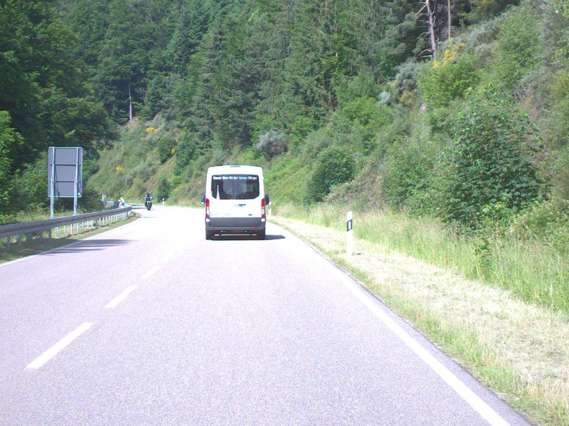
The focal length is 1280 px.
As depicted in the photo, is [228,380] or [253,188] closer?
[228,380]

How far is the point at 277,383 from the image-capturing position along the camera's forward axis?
10333mm

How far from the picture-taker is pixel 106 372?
1084cm

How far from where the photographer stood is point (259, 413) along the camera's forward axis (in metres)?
8.87

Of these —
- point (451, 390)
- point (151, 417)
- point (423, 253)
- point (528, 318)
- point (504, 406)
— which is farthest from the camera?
point (423, 253)

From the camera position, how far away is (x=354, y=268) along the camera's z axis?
26.1 metres

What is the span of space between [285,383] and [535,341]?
140 inches

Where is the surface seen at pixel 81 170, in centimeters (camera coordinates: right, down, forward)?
(-913, -192, 5736)

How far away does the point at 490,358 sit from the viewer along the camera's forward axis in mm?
11641

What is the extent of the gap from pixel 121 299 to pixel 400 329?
5.29m

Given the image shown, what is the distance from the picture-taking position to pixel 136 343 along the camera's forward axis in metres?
13.0

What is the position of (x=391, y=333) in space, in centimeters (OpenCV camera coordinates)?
(117, 131, 1398)

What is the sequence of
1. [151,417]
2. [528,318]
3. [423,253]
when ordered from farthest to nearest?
[423,253] > [528,318] > [151,417]

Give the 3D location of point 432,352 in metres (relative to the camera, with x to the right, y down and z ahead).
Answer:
(1.42, 1.34, 12.37)

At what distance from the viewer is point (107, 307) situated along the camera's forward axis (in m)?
16.8

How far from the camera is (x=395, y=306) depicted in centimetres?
1740

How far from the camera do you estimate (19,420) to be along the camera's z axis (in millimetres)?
8515

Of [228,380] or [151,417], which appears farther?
[228,380]

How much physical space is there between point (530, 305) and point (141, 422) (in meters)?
10.1

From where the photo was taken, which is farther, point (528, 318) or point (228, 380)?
point (528, 318)

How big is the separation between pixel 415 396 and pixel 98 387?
247 cm

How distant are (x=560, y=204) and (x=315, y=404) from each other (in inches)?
823

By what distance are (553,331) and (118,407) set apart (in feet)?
21.2
